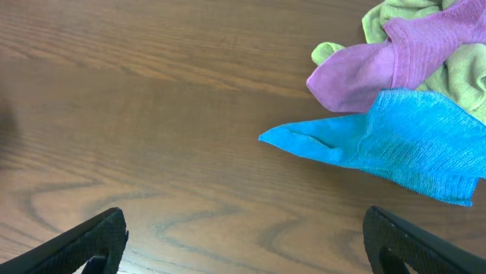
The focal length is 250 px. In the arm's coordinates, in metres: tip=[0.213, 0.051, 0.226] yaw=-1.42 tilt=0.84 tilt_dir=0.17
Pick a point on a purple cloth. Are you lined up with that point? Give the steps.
Purple cloth: pixel (368, 68)
Spot straight below the gripper: (244, 238)
Error right in the picture: about 0.173 m
Error up in the picture: about 0.221 m
Picture right, in the arm's axes = (cos(yaw), sin(yaw)) = (cos(-1.42), sin(-1.42)) = (0.150, -0.989)
Picture up, in the arm's axes = (-sin(yaw), cos(yaw)) = (0.989, 0.150)
Move = error right * picture right + error up * picture up = 0.173 * (0.150, -0.989) + 0.221 * (0.989, 0.150) = (0.245, -0.138) m
Target = tip + move = (0.213, 0.051) + (0.245, -0.138) = (0.458, -0.087) m
Length of the move = sqrt(0.245^2 + (-0.138)^2) = 0.281 m
Lined up (within 0.02 m)? 0.281 >= 0.02, so no
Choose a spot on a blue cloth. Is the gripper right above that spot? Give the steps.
Blue cloth: pixel (414, 141)
Spot straight below the gripper: (244, 238)
Error right in the picture: about 0.232 m
Error up in the picture: about 0.124 m
Picture right, in the arm's axes = (cos(yaw), sin(yaw)) = (cos(-1.42), sin(-1.42)) = (0.150, -0.989)
Picture up, in the arm's axes = (-sin(yaw), cos(yaw)) = (0.989, 0.150)
Move = error right * picture right + error up * picture up = 0.232 * (0.150, -0.989) + 0.124 * (0.989, 0.150) = (0.157, -0.211) m
Target = tip + move = (0.213, 0.051) + (0.157, -0.211) = (0.370, -0.160) m
Length of the move = sqrt(0.157^2 + (-0.211)^2) = 0.263 m
Lined up (within 0.02 m)? 0.263 >= 0.02, so no
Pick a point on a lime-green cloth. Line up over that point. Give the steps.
Lime-green cloth: pixel (458, 80)
Spot straight below the gripper: (244, 238)
Error right in the picture: about 0.288 m
Error up in the picture: about 0.199 m
Picture right, in the arm's axes = (cos(yaw), sin(yaw)) = (cos(-1.42), sin(-1.42)) = (0.150, -0.989)
Picture up, in the arm's axes = (-sin(yaw), cos(yaw)) = (0.989, 0.150)
Move = error right * picture right + error up * picture up = 0.288 * (0.150, -0.989) + 0.199 * (0.989, 0.150) = (0.240, -0.255) m
Target = tip + move = (0.213, 0.051) + (0.240, -0.255) = (0.453, -0.204) m
Length of the move = sqrt(0.240^2 + (-0.255)^2) = 0.350 m
Lined up before the move (within 0.02 m)? 0.350 >= 0.02, so no
